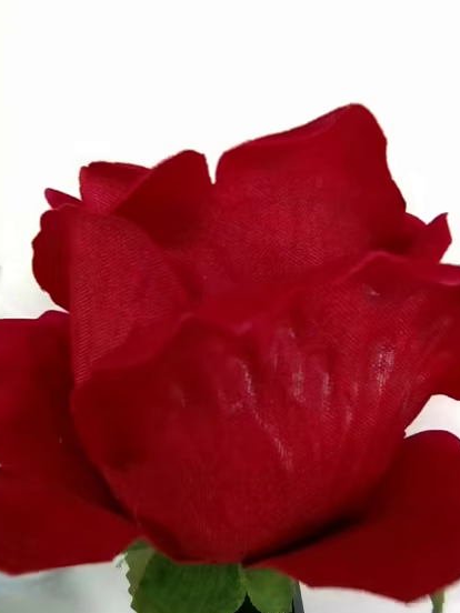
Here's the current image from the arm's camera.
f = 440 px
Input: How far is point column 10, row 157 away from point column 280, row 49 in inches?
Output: 4 in.
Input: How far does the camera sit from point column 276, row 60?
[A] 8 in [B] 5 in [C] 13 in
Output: B
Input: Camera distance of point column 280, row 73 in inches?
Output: 5 in.
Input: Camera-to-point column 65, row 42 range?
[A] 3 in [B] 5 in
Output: B
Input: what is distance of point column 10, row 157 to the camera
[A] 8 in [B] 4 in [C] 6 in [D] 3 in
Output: C
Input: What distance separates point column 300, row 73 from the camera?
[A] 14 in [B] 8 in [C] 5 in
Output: C
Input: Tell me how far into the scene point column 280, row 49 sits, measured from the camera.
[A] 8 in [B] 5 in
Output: B
